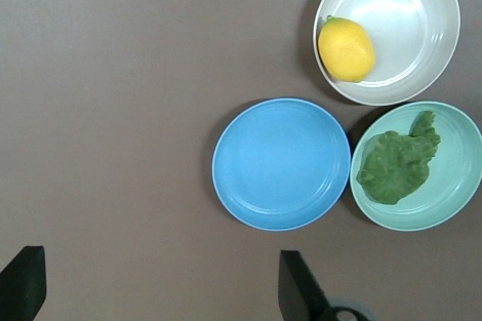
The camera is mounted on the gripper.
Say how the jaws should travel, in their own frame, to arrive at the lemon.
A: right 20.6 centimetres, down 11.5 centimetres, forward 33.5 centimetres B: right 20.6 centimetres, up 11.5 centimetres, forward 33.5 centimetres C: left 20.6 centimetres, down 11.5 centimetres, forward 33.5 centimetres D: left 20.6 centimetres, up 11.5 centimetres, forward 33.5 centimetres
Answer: B: right 20.6 centimetres, up 11.5 centimetres, forward 33.5 centimetres
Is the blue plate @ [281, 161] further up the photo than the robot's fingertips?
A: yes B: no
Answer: A: yes
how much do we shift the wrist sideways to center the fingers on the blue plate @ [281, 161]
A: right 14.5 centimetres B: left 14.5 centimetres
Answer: A: right 14.5 centimetres
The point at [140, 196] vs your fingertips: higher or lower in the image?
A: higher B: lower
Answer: A: higher
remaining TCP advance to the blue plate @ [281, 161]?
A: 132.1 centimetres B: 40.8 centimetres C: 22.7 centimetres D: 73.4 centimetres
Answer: B: 40.8 centimetres
